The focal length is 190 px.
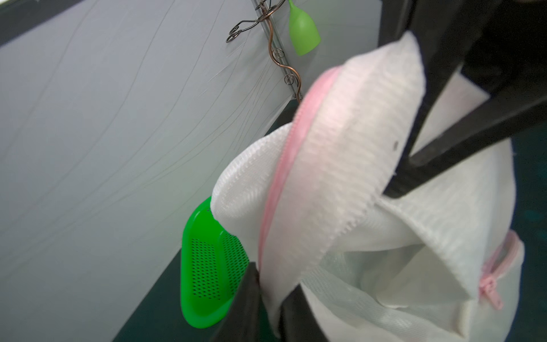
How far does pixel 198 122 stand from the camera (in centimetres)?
58.2

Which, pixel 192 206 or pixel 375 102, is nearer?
pixel 375 102

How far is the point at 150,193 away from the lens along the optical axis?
20.36 inches

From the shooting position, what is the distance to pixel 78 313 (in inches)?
17.03

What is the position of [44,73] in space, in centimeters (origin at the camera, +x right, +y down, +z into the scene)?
(-41.8, -15.8, 35.3)

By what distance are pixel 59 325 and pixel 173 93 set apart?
1.809ft

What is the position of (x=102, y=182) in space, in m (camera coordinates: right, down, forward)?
(-0.384, 0.036, 0.437)

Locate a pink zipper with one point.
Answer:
[284,165]

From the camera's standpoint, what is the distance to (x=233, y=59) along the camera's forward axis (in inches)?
24.81

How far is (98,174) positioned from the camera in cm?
43.1

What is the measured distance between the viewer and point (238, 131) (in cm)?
69.4

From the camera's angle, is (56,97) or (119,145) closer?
(56,97)

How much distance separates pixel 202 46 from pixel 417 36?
0.620 m

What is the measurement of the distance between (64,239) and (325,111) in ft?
1.931

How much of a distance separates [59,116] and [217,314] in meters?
0.459

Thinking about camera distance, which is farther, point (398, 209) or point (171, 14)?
point (171, 14)

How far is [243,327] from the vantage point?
0.059m

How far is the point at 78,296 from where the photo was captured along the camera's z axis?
1.406ft
